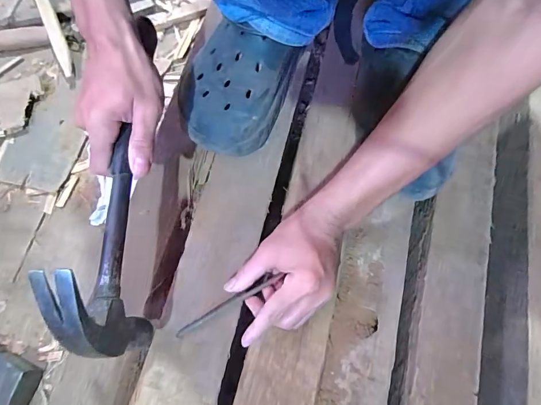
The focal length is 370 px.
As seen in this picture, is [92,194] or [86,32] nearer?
[86,32]

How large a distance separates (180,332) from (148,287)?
0.06 meters

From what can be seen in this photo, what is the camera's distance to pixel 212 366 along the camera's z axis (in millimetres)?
353

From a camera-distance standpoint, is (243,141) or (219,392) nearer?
(219,392)

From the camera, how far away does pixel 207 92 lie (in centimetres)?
39.4

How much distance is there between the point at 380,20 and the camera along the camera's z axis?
401 millimetres

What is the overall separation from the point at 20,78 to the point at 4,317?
364mm

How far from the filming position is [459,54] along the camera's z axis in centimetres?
25.5

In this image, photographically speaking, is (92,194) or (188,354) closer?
(188,354)

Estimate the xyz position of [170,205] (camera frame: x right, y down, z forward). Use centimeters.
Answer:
(-10.9, 0.3, 40.5)

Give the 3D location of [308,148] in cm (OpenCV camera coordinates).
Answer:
(4.4, -6.4, 43.5)

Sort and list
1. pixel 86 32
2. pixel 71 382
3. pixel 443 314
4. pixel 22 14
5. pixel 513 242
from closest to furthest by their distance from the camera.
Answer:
pixel 86 32, pixel 71 382, pixel 443 314, pixel 513 242, pixel 22 14

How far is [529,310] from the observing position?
1.275ft

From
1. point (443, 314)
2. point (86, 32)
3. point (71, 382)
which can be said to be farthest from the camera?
point (443, 314)

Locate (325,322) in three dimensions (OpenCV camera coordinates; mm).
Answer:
(55, 119, 365)

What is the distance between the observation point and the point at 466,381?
35.6 centimetres

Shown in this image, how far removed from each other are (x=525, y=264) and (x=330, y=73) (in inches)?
12.55

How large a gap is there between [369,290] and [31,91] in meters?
0.57

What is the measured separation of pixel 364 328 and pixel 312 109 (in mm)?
259

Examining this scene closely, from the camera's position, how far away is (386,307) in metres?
0.38

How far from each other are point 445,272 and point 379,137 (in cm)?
18.2

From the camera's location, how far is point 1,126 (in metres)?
0.55

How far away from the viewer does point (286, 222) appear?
1.132ft
